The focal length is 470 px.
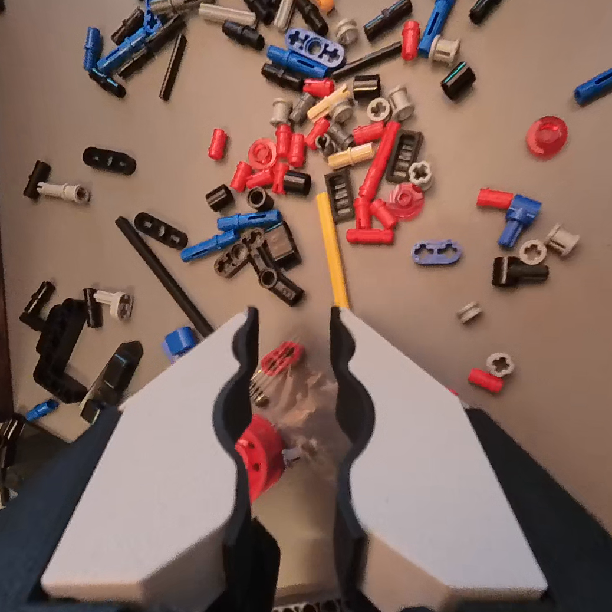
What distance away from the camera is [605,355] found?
143mm

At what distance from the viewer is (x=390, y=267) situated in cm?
16.4

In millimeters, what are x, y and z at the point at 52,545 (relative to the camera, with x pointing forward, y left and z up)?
(64, 36, -35)

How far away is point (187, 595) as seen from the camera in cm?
6.2

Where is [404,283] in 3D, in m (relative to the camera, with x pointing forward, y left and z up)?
(0.162, -0.033, 0.006)

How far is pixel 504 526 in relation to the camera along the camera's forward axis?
0.068 m

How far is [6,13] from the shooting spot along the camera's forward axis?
224mm

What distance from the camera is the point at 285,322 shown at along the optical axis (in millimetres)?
173

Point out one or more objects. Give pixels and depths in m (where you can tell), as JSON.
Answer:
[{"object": "red wheel hub", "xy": [259, 457], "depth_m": 0.156}, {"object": "clear bag", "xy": [312, 405]}]

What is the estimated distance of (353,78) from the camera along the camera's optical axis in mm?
174

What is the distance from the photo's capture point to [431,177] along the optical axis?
15.7cm
